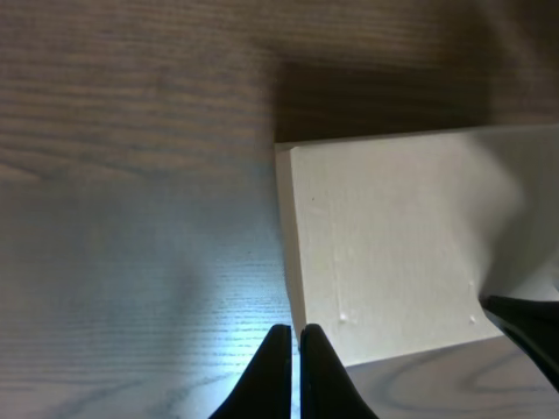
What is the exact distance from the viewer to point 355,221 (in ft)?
0.739

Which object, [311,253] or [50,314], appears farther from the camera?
[50,314]

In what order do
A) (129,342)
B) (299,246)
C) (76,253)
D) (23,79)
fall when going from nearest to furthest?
(299,246), (23,79), (76,253), (129,342)

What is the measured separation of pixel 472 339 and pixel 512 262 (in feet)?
0.190

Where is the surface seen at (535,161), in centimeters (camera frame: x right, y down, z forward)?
(16.3, -3.1, 23.2)

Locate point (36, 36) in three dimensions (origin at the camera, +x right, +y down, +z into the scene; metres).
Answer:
(-0.175, -0.125, 0.277)

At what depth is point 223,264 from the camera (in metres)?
0.328

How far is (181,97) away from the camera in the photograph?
298 millimetres

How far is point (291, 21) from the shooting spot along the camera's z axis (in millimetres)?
297

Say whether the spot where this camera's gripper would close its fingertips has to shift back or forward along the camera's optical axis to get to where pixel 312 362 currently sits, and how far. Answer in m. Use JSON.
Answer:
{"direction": "back", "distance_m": 0.024}

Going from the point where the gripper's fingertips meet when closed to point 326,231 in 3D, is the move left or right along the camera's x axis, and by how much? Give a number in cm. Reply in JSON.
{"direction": "right", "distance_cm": 2.5}

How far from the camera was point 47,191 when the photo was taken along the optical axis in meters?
0.299

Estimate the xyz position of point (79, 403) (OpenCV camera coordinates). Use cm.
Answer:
(-17.5, 17.0, 33.6)

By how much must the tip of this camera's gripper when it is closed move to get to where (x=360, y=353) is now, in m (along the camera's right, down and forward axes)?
(0.048, 0.056, 0.140)

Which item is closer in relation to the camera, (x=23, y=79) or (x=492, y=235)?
(x=492, y=235)

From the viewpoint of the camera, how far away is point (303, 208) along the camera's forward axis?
220 mm

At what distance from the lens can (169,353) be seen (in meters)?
0.337

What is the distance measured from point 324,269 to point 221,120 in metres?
0.151

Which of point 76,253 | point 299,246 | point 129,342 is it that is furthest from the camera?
point 129,342

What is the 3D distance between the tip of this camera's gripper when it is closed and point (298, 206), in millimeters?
130

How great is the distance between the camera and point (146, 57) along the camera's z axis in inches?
11.38

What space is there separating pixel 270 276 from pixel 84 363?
0.176 meters

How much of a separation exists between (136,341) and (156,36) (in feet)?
0.822

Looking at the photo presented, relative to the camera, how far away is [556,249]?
247 mm

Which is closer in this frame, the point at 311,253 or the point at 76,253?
the point at 311,253

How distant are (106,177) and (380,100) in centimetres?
23.2

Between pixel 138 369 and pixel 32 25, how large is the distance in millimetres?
285
